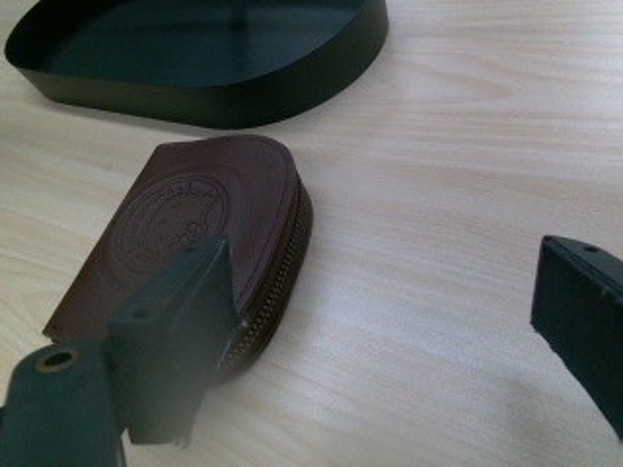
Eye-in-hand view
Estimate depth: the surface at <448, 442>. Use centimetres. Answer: 12.6
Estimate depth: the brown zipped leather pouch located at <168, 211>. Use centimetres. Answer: 17.9
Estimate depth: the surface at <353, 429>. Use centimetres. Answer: 13.7
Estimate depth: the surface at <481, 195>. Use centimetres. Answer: 17.0
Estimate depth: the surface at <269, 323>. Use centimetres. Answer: 15.8
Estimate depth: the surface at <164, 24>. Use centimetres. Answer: 34.3
